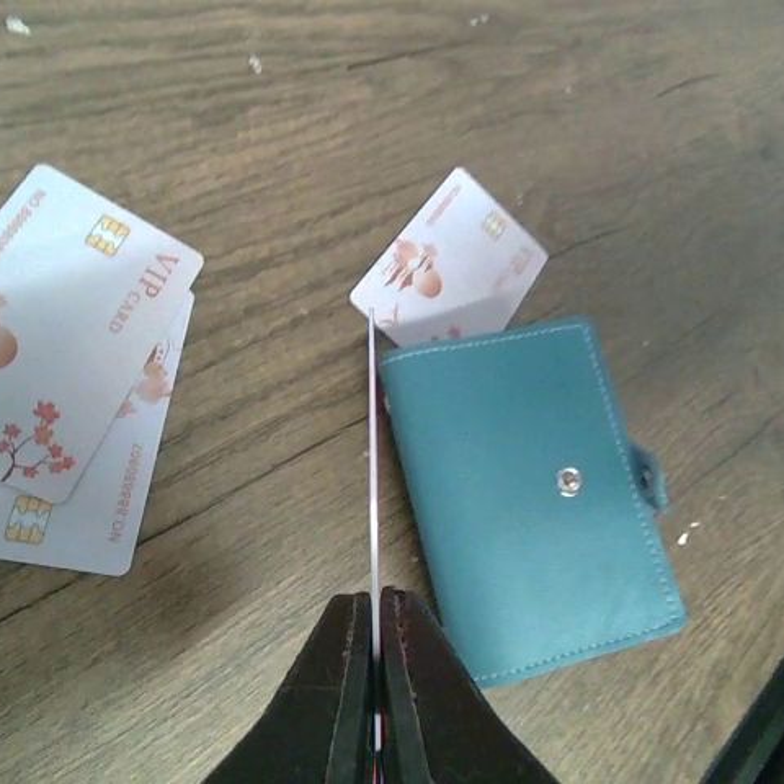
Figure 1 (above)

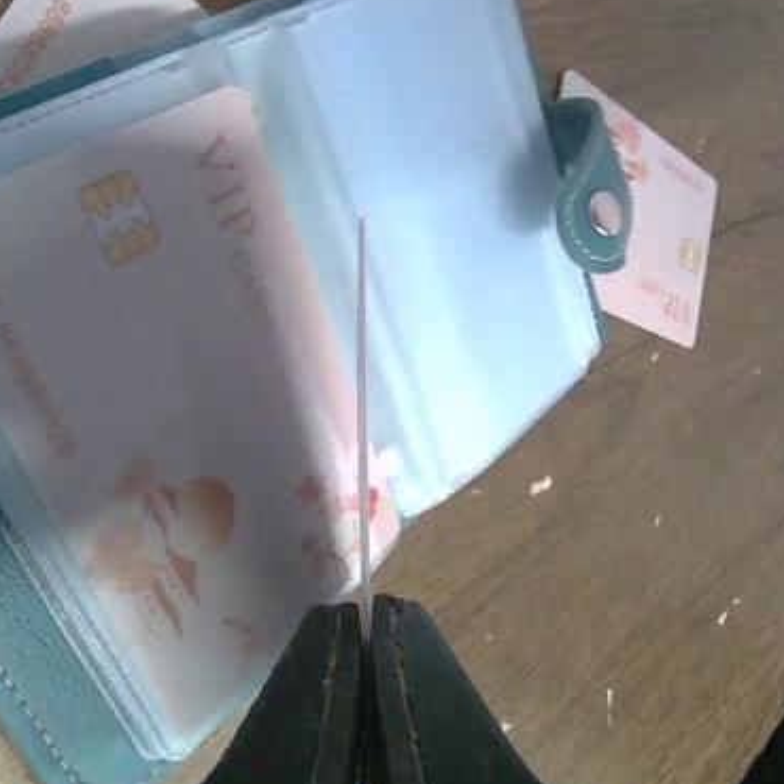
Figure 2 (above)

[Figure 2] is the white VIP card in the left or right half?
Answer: left
